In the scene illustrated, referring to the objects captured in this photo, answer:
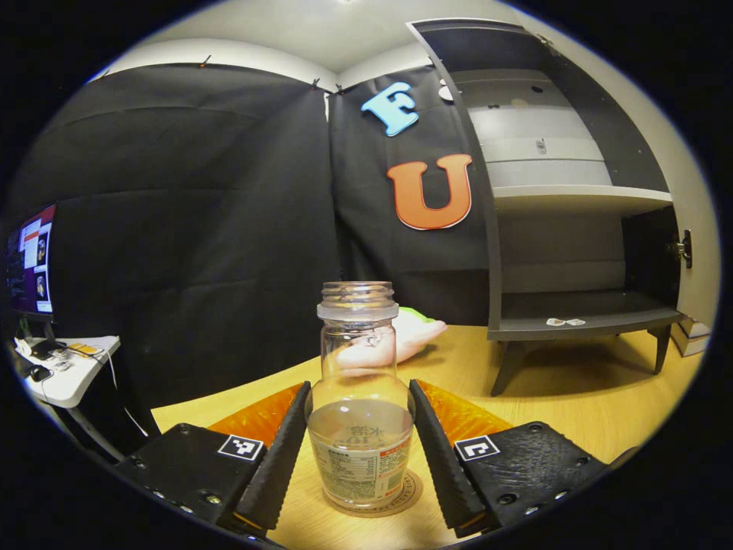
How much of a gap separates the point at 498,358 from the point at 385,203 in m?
0.629

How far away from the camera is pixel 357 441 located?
88mm

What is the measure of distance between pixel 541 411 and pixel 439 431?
279 mm

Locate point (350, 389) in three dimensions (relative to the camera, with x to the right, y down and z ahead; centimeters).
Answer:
(-0.8, 6.2, 10.4)

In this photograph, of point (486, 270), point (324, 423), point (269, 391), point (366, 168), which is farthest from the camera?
point (366, 168)

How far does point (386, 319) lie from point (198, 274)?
27.69 inches

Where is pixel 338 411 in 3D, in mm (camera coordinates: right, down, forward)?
(-13, 73, 98)

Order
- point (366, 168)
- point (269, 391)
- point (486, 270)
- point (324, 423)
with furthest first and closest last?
point (366, 168), point (486, 270), point (269, 391), point (324, 423)

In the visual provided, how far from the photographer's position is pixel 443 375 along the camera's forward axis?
15.17 inches

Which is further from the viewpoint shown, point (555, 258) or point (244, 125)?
point (244, 125)

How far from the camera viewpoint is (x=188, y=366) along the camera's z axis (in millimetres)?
552

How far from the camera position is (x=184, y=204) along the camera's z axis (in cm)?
55.3

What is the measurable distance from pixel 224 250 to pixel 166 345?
1.257ft

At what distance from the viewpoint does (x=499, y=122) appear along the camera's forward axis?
0.403m

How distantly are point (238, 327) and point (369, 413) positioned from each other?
2.356ft

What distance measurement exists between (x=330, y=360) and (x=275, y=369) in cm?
78.5

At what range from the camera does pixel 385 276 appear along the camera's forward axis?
0.804 metres

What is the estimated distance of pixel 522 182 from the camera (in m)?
0.405

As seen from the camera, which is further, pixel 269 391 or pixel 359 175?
pixel 359 175

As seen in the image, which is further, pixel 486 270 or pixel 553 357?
pixel 486 270

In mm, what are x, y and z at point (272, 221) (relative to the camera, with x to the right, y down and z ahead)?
(-315, -202, 756)

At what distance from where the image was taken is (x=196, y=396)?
1.808 feet

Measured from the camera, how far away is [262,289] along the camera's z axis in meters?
0.738
